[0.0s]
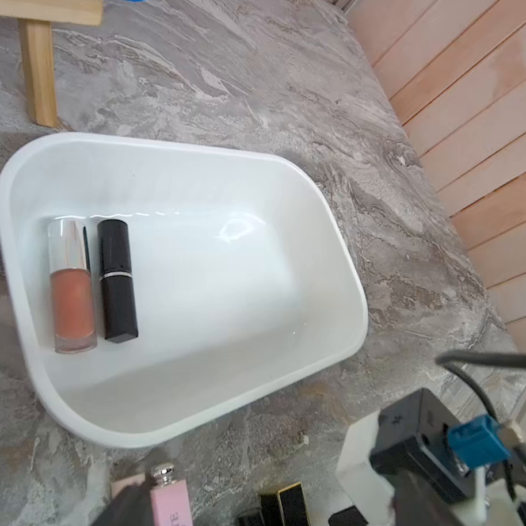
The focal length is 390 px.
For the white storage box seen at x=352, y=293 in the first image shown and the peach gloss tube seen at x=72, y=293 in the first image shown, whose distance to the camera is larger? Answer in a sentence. The white storage box is more distant.
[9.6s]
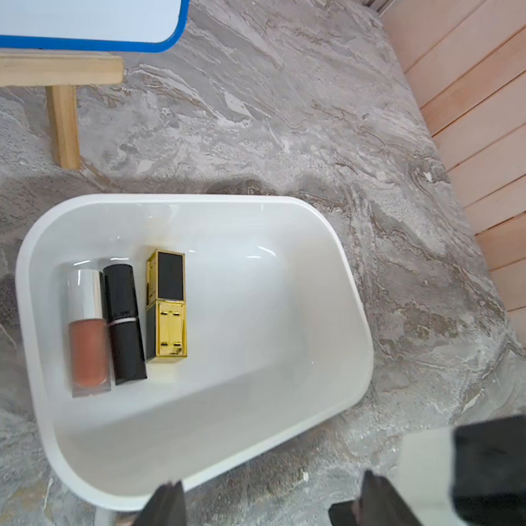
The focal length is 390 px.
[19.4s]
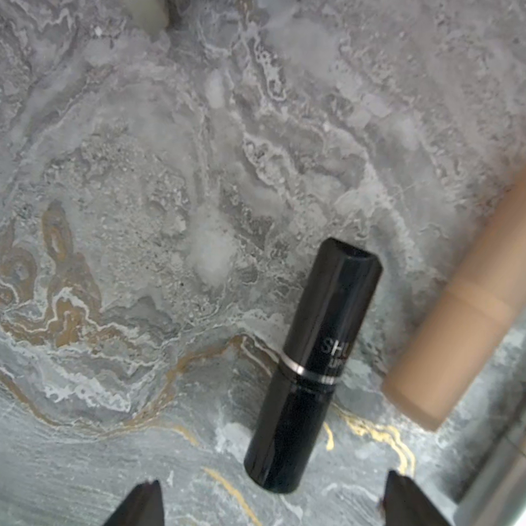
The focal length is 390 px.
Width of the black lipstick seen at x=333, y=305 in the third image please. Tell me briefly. roughly 1.9 cm
